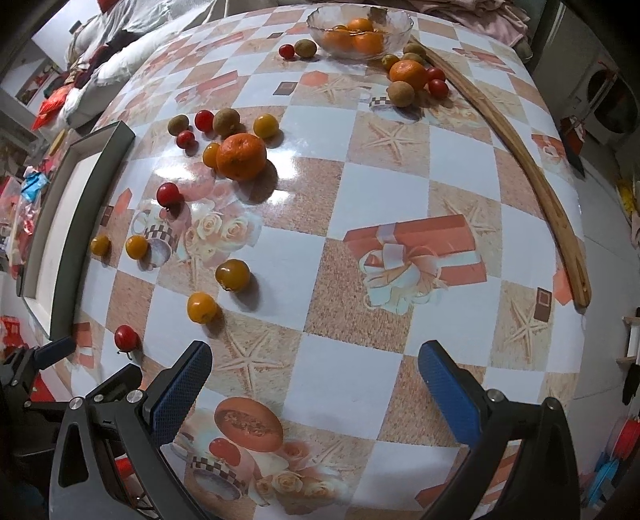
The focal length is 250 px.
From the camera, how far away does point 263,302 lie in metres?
0.161

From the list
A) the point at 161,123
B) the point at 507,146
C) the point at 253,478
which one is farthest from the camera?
the point at 161,123

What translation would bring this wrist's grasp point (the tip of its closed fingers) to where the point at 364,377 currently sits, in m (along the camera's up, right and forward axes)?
(-0.029, 0.030, 0.014)

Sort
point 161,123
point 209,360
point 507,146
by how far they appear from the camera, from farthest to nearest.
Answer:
point 161,123 > point 507,146 > point 209,360

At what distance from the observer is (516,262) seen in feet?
0.459

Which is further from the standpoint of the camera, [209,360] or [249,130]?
[249,130]

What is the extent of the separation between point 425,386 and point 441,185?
0.469ft

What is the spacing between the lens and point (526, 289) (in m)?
0.135

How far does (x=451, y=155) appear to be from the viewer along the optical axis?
163mm

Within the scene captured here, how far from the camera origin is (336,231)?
0.163m

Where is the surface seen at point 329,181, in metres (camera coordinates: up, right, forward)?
(0.067, 0.011, 0.171)

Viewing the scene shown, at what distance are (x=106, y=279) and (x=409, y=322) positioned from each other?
11.03 inches

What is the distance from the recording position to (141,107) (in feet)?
0.804

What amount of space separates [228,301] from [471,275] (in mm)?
169

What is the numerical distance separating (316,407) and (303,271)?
0.090 metres

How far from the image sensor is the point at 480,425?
5.2 cm

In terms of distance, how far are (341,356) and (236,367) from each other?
72 millimetres

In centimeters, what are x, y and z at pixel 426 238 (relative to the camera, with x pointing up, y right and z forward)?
(2.4, 7.6, 15.4)

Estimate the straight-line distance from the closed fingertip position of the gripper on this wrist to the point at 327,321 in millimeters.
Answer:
26

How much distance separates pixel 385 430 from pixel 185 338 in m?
0.157

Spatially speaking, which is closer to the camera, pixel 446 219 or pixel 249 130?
pixel 446 219

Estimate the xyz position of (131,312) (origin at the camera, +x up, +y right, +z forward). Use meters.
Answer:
(-0.035, -0.166, 0.176)

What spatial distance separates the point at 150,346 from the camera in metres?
0.167

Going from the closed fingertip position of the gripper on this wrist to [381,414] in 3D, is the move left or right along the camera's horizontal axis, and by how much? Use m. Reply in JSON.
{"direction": "right", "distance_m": 0.042}

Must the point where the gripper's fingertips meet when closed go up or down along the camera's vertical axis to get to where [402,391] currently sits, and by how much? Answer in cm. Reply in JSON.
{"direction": "down", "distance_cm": 3.9}

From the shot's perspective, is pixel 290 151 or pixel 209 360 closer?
pixel 209 360

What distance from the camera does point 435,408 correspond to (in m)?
0.131
